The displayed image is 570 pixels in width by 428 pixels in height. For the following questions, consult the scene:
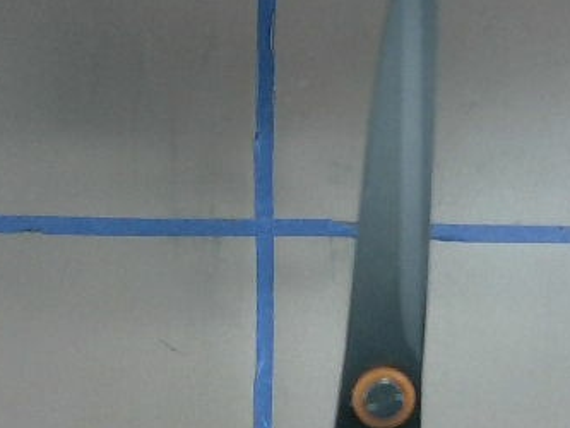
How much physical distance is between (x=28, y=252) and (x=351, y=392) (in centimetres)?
34.1

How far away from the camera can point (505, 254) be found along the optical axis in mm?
452

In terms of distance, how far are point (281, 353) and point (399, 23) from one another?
0.340 metres

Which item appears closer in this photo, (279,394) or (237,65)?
(237,65)

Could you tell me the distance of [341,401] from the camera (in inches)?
5.56

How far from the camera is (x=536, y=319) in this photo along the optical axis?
45.8 cm

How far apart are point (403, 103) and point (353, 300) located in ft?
0.118

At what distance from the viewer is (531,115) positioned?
0.441m

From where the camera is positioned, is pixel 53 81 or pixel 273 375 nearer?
pixel 53 81

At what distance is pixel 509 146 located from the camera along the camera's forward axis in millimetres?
443

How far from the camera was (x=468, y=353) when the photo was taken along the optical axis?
0.460 meters

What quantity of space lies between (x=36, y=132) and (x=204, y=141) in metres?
0.091

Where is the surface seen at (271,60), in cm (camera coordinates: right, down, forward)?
(-0.7, -8.4, 43.2)

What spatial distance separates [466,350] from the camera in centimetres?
46.0

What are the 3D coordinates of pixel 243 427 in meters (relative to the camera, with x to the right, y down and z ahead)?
(-0.024, 0.124, 0.464)

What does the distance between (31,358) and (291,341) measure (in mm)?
147

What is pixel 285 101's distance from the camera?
1.430 ft

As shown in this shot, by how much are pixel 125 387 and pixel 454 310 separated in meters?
0.194

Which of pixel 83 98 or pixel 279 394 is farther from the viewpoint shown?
pixel 279 394

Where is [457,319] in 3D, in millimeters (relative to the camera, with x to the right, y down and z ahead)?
(100, 61, 457)

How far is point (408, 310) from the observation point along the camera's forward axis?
139mm
